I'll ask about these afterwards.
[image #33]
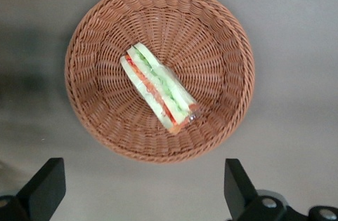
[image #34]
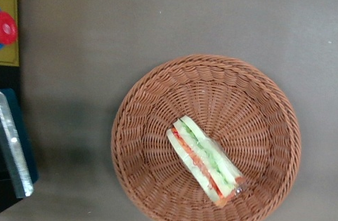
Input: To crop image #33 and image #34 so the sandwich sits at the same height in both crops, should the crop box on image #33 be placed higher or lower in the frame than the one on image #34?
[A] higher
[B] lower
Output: A
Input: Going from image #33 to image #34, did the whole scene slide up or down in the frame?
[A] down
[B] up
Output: A
